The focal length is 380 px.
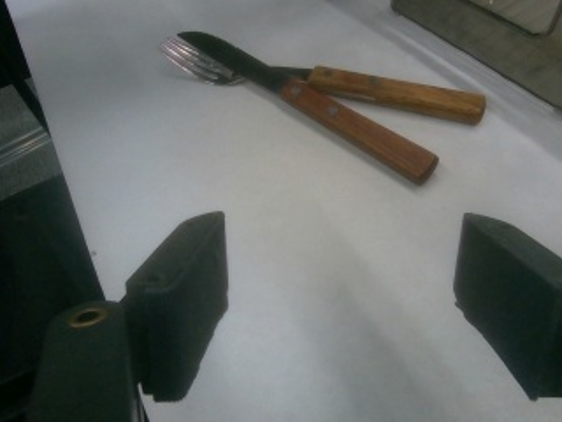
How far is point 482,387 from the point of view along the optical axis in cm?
13.5

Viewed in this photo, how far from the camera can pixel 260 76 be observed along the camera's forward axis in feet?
0.77

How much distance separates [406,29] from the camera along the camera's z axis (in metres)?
0.25

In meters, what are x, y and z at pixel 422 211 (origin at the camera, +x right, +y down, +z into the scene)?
(0.067, 0.000, 0.177)

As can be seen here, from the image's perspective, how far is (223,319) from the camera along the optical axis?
16.7cm

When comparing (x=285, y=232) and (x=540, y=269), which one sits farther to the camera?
(x=285, y=232)

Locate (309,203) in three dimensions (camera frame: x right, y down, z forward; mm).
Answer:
(15, -4, 190)

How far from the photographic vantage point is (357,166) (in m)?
0.20

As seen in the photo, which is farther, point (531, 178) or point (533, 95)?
point (533, 95)

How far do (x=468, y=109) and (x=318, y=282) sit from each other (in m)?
0.12

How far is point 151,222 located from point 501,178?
176mm

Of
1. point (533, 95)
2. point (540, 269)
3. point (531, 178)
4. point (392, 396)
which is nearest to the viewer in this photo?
point (540, 269)

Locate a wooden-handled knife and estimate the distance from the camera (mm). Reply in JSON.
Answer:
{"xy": [348, 123], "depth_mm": 197}

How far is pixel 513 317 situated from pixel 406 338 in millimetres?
80

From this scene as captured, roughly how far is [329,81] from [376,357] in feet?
0.49

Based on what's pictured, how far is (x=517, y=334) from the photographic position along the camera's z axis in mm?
74

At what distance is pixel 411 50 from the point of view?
238mm

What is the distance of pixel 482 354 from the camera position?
0.14 metres
